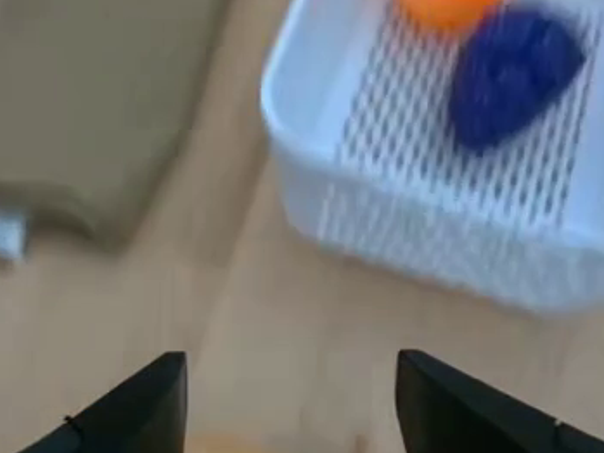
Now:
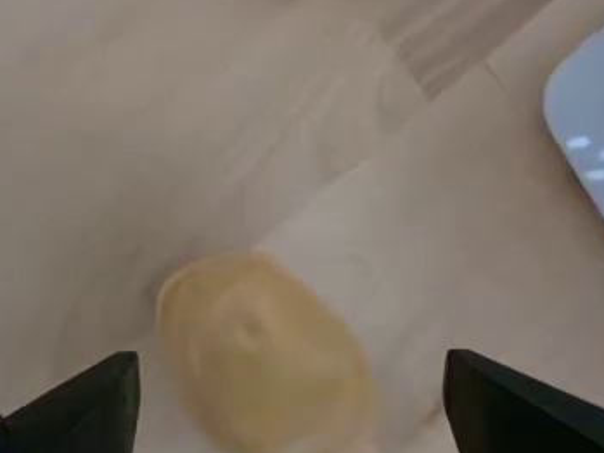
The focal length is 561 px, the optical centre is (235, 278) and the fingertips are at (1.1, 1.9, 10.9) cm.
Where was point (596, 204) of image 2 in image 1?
[367, 262]
